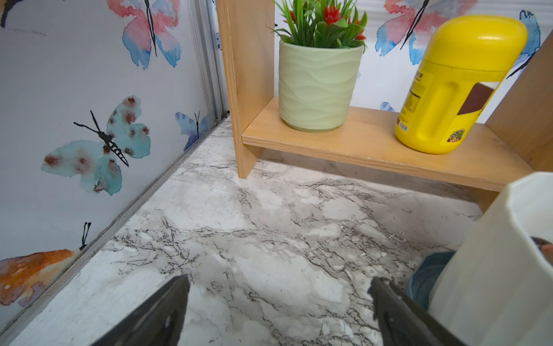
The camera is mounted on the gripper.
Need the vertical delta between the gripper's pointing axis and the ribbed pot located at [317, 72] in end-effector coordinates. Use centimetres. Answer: up: 8.7
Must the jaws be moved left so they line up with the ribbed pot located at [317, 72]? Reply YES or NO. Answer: NO
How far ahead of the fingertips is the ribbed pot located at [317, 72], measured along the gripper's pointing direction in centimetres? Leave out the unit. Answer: 17.4
